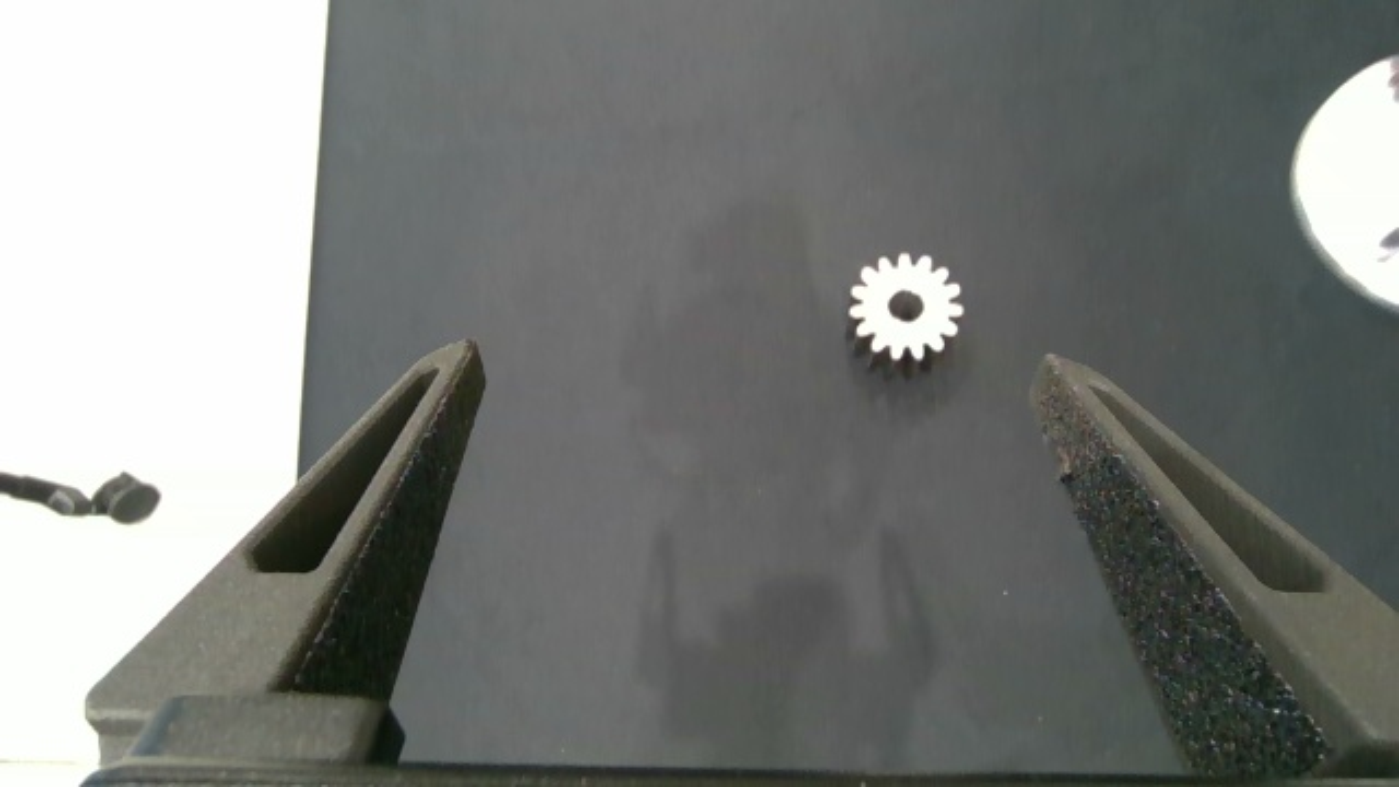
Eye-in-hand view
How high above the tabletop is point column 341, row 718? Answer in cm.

28.5cm

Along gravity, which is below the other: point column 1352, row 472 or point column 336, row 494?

point column 1352, row 472

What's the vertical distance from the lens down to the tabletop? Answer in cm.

34.9cm

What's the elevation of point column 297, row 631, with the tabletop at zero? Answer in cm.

28.0cm

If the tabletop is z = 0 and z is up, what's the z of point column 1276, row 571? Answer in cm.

25.3cm

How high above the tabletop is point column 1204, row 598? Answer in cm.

25.8cm

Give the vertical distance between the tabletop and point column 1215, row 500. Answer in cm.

24.7cm

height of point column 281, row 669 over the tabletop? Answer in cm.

28.3cm

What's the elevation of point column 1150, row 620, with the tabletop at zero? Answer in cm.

24.6cm

